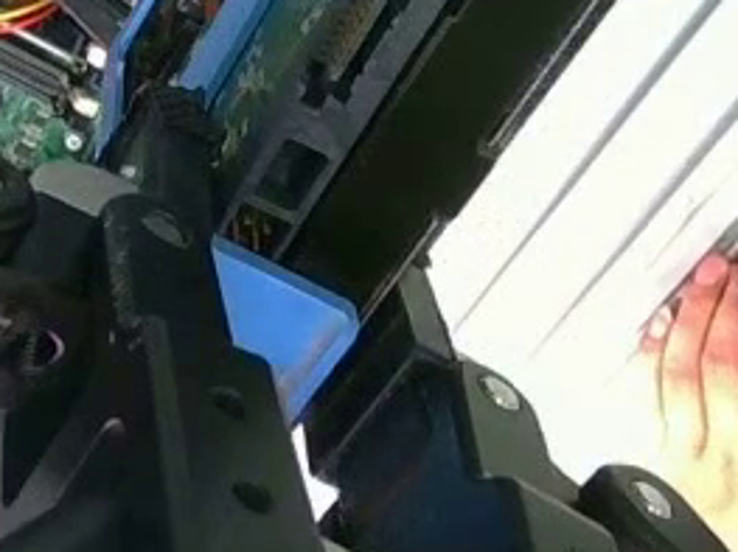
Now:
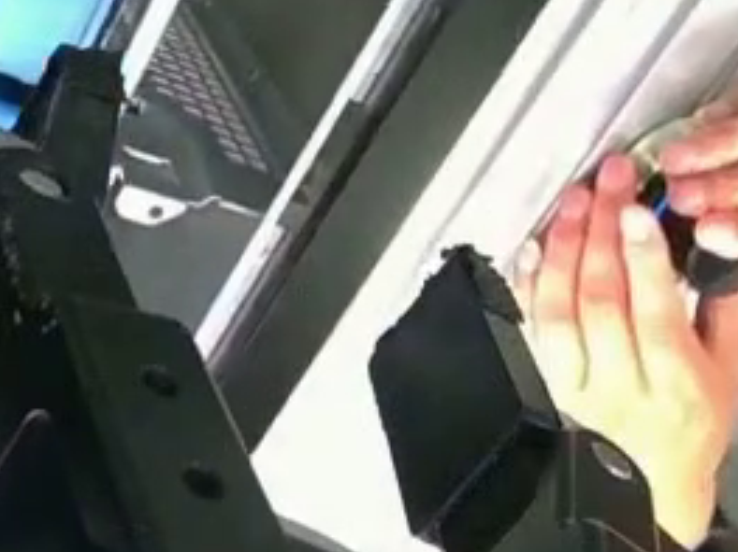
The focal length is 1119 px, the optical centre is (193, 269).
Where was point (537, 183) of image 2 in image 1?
[683, 254]
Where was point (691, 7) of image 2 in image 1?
out of view
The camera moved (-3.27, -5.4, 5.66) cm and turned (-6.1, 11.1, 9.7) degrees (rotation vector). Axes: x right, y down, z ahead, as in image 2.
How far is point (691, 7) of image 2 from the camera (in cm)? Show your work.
Match in image 1: out of view, so can't triangulate
Depth ≈ 43.8 cm
